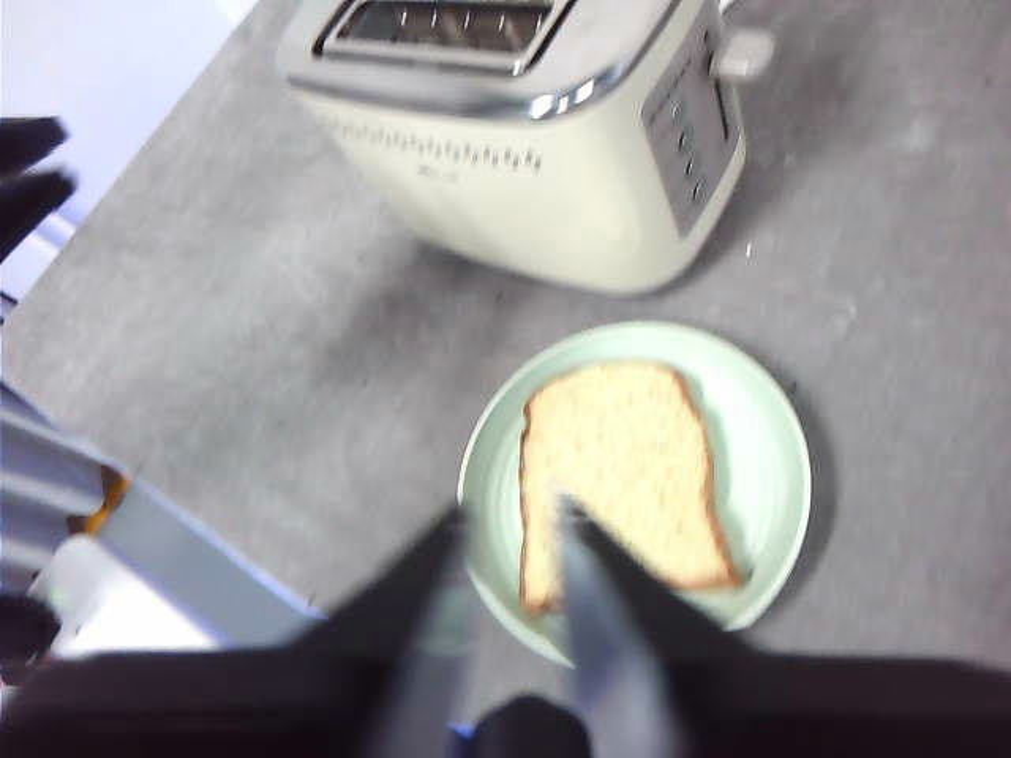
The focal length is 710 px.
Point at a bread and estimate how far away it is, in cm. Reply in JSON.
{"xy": [616, 441], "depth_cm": 41.7}
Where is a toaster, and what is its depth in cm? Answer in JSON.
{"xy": [556, 141], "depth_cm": 34.7}
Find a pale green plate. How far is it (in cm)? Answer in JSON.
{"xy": [755, 438], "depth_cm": 40.1}
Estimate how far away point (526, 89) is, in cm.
33.9
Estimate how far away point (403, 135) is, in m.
0.41
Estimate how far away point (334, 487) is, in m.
0.51
